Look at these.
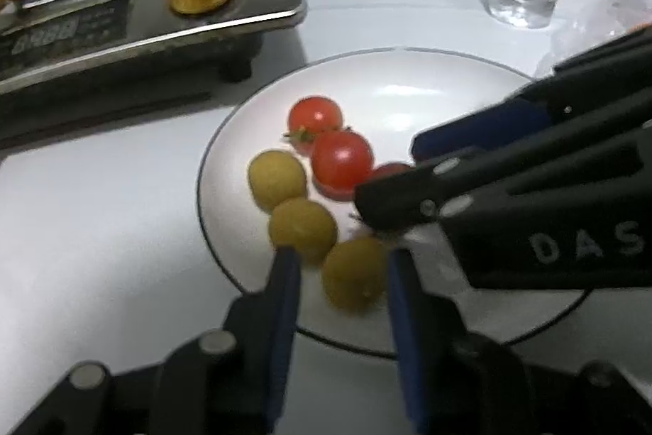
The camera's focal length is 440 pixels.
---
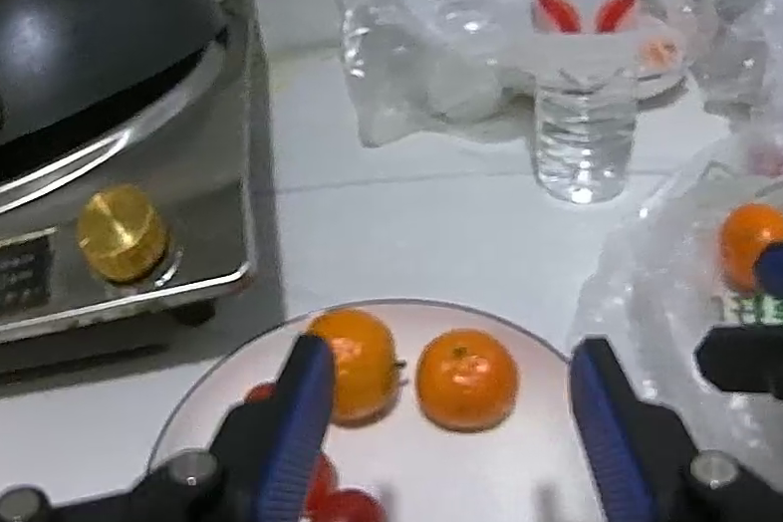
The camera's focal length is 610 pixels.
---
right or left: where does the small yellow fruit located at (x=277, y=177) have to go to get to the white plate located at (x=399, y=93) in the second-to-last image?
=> Right
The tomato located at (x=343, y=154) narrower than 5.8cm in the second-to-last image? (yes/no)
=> Yes
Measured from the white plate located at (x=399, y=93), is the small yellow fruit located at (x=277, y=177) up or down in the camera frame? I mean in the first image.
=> Down
